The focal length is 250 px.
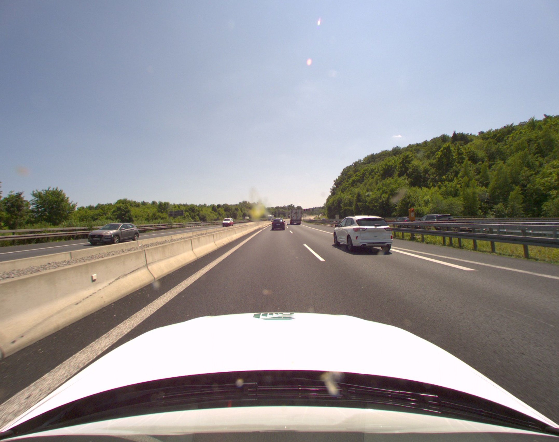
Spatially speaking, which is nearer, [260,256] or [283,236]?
[260,256]

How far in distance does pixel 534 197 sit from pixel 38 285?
82.8 meters

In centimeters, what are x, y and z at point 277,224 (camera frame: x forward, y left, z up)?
(3296, 30, -46)

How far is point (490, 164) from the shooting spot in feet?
225

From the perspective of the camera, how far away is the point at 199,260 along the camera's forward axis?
940cm

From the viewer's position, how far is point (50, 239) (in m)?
21.4

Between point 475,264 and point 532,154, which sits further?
point 532,154

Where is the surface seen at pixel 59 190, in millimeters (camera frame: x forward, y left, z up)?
(44511, 40321, 5491)

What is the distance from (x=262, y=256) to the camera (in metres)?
10.5

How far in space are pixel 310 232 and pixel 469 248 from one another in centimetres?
1668

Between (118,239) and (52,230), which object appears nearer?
(118,239)

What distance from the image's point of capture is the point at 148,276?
20.2 feet

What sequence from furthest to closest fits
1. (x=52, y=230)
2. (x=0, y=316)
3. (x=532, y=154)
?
(x=532, y=154) → (x=52, y=230) → (x=0, y=316)

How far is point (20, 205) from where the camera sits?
37.2 m

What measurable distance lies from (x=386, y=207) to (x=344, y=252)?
65982 millimetres

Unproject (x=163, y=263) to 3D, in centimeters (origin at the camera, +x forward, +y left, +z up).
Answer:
(715, 336, -120)

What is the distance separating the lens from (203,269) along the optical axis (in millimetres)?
7771

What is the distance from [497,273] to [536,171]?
76287 mm

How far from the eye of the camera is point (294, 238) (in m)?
19.9

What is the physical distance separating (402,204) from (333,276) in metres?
63.2

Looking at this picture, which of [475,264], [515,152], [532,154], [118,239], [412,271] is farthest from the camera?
[515,152]

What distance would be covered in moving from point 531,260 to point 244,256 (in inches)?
401

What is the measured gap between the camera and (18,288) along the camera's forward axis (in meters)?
3.11
